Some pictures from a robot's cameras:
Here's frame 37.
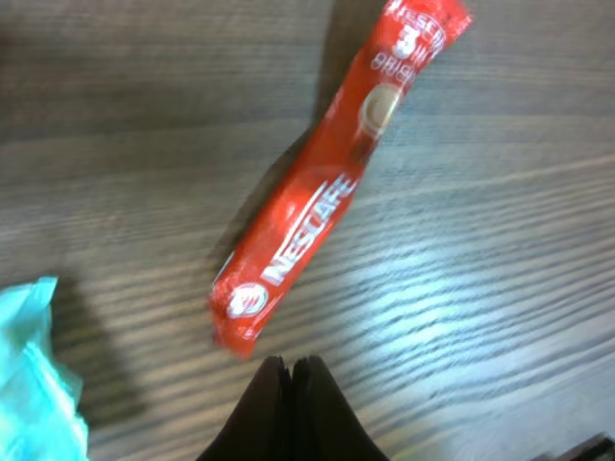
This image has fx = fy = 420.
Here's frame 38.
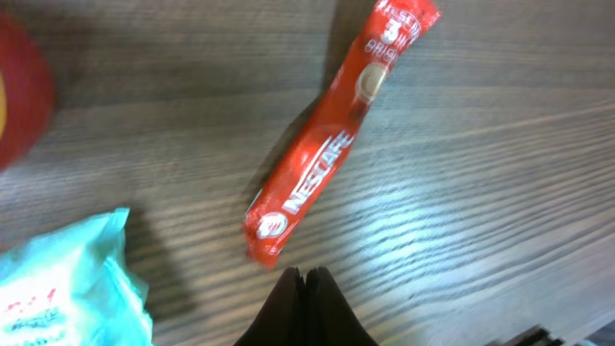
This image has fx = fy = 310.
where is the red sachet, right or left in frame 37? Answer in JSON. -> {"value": "right"}
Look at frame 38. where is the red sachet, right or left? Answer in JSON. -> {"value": "right"}
